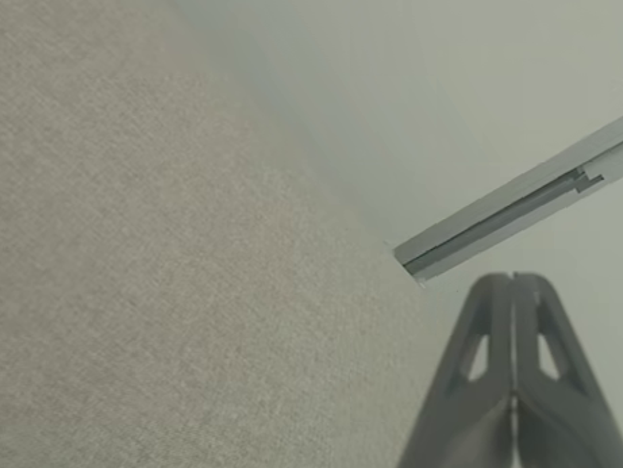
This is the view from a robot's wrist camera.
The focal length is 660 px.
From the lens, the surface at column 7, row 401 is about 8 inches away.
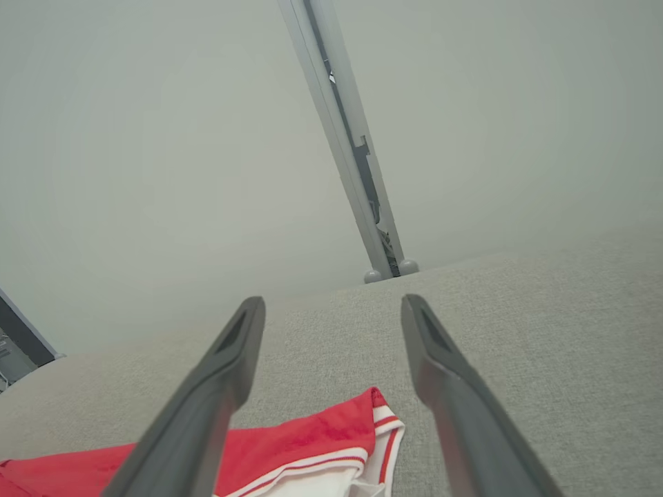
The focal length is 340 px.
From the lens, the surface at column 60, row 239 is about 31 inches away.
